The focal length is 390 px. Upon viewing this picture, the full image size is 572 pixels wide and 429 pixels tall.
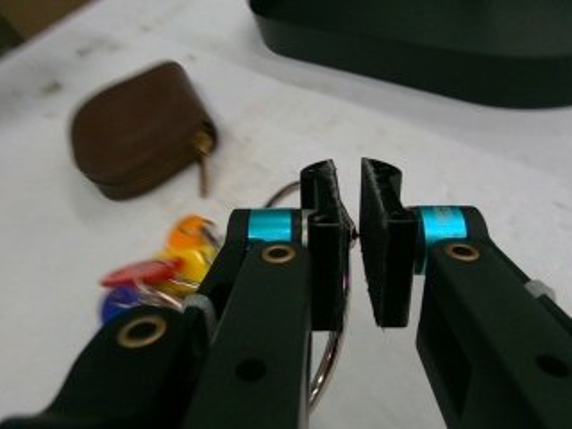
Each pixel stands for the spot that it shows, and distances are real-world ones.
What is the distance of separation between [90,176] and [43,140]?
0.141m

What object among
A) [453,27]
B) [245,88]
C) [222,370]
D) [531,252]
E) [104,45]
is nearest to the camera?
[222,370]

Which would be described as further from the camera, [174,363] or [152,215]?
[152,215]

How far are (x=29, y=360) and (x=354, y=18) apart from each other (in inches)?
11.78

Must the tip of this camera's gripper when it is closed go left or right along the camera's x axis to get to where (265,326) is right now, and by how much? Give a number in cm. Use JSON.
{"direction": "left", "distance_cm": 2.0}

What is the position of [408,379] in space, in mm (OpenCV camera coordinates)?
(43, 57, 131)

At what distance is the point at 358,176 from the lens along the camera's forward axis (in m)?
0.196

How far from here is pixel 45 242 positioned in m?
0.248

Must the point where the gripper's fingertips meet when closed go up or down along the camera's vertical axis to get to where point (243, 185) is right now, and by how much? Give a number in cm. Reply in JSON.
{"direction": "up", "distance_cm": 2.3}

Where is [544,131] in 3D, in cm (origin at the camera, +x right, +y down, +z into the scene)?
(12.3, -4.0, 17.5)

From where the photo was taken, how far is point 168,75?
0.276m

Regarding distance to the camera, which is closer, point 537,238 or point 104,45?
point 537,238

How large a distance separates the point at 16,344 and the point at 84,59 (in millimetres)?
325

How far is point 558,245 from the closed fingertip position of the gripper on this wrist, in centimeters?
9.2

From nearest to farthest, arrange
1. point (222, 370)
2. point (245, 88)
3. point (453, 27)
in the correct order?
point (222, 370) < point (453, 27) < point (245, 88)

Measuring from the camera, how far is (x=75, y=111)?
0.917 ft

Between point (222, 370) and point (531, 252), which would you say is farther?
point (531, 252)

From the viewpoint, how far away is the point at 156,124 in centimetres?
24.0

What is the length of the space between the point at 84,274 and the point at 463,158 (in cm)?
20.6

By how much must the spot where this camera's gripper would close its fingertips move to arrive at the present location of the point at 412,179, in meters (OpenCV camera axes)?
(0.043, -0.023, 0.072)

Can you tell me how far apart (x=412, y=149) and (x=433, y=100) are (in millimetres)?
39

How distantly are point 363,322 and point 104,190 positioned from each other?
6.94 inches

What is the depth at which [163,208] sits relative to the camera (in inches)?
9.09

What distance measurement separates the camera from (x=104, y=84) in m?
0.366

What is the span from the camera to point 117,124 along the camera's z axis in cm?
25.2

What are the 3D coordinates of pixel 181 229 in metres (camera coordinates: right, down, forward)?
(-0.054, 0.008, 0.206)

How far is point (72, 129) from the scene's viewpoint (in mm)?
266
